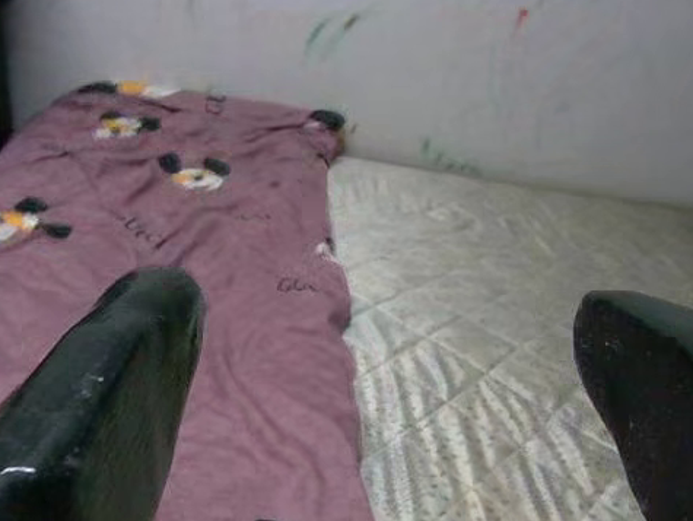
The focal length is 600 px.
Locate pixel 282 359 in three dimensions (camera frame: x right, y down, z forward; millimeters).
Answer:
(-75, 116, 696)

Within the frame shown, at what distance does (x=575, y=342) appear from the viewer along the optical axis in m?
0.104

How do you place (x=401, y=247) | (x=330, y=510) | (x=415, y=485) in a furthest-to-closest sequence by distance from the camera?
(x=401, y=247) > (x=415, y=485) > (x=330, y=510)

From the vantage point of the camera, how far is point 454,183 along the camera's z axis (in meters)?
1.438

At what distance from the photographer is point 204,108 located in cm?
133.2

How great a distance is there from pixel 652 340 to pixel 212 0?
4.572 ft

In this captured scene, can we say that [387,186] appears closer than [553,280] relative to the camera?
No

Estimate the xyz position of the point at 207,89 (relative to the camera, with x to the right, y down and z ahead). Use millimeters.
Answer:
(-322, -397, 1382)

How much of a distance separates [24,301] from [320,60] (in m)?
0.889

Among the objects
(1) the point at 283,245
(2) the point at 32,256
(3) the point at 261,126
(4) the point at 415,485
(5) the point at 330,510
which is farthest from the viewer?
(3) the point at 261,126

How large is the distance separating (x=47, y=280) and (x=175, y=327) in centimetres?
77.4

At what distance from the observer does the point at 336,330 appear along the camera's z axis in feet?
2.525

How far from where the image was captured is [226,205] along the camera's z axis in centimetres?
103.3

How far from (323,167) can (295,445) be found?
815 mm

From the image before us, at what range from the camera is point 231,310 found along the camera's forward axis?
0.774 metres

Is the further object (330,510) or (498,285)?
(498,285)

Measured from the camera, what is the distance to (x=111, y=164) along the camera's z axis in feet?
3.505

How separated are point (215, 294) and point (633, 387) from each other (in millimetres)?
753

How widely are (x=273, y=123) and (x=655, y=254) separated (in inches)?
34.96

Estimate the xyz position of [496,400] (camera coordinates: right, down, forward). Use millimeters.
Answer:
(188, 175, 739)

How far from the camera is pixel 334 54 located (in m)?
1.368

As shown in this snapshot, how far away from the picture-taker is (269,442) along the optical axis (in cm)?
57.8

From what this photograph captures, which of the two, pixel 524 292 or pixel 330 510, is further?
pixel 524 292
